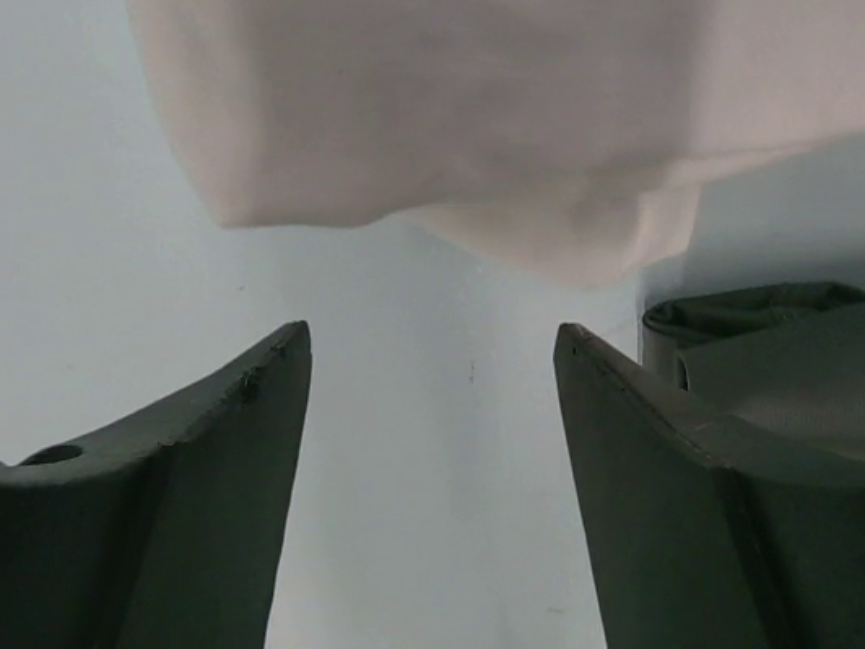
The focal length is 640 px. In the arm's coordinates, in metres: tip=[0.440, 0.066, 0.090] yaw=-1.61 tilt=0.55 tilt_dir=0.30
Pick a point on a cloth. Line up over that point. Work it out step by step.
Cloth: pixel (517, 59)
Where the gripper would land: (476, 239)
Gap right in the picture ~ 0.019 m
Gap up in the picture ~ 0.062 m
Picture right, in the arm's axes = (cos(yaw), sin(yaw)) = (cos(-1.61), sin(-1.61)) = (-0.039, -0.999)
Picture up, in the arm's axes = (-sin(yaw), cos(yaw)) = (0.999, -0.039)
Move = gap right * picture right + gap up * picture up = 0.019 * (-0.039, -0.999) + 0.062 * (0.999, -0.039) = (0.061, -0.021) m
New position = tip + move = (0.440, 0.066) + (0.061, -0.021) = (0.501, 0.045) m
Distance to move = sqrt(0.061**2 + (-0.021)**2) = 0.065 m
Lined up already (within 0.02 m)? 0.065 >= 0.02, so no
